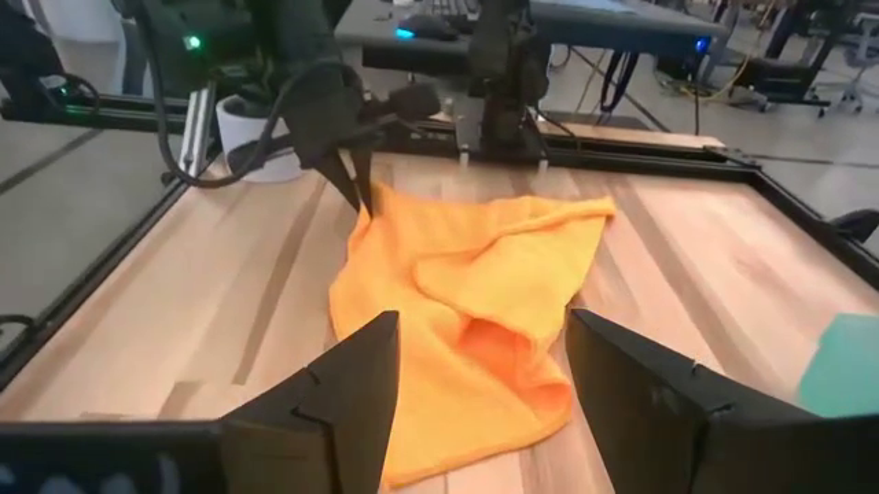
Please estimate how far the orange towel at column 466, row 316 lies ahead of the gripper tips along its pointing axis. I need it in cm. Around 20.9 cm.
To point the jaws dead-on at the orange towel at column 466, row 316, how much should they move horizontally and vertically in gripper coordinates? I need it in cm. Right: 0.8 cm, down: 11.3 cm.
